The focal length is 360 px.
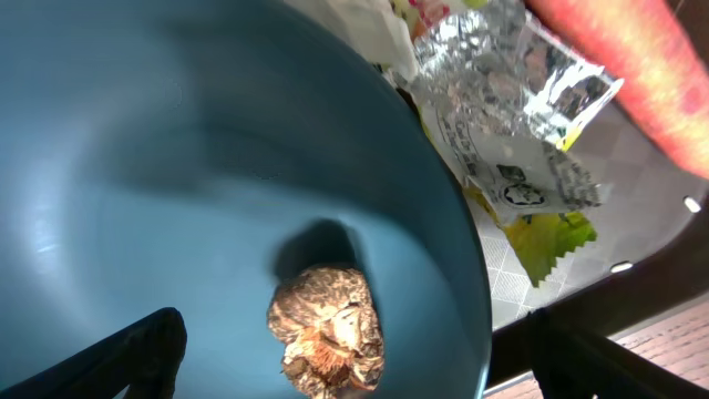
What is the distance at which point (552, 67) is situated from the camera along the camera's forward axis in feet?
0.34

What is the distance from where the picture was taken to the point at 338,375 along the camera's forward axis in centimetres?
14.3

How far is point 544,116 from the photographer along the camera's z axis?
10.7cm

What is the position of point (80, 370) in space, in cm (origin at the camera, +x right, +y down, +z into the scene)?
(-4.9, 3.0, 6.3)

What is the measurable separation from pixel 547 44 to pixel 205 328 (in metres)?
0.17

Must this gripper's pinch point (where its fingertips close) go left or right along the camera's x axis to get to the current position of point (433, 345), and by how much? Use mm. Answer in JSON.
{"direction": "right", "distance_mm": 28}

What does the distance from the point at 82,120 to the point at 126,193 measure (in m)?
0.03

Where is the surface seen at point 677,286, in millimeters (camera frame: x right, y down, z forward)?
(114, 31, 126)

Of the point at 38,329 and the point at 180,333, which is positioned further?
the point at 38,329

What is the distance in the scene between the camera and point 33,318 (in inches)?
6.07

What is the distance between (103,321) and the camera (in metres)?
0.17

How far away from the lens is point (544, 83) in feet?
0.34

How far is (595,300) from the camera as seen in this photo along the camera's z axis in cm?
13.9

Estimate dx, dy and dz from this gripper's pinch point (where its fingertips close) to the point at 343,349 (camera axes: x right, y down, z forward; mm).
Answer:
(-4, 22, 38)

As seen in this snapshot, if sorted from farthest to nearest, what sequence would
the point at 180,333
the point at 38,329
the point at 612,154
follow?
the point at 38,329
the point at 612,154
the point at 180,333

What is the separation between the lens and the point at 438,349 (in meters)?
0.12

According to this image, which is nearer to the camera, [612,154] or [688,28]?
[688,28]

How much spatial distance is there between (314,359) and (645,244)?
13.6 centimetres

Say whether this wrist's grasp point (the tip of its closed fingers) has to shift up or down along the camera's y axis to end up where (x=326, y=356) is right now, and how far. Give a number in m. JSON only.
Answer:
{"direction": "down", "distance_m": 0.030}

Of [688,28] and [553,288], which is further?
[553,288]

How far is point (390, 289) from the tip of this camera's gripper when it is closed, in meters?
0.05

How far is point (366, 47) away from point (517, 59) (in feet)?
0.15

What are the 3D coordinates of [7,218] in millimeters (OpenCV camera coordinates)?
(-138, 7, 141)

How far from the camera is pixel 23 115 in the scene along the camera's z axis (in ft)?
0.40

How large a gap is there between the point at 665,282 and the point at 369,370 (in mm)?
113

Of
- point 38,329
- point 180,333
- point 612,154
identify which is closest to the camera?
point 180,333

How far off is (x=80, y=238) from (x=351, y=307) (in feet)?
0.41
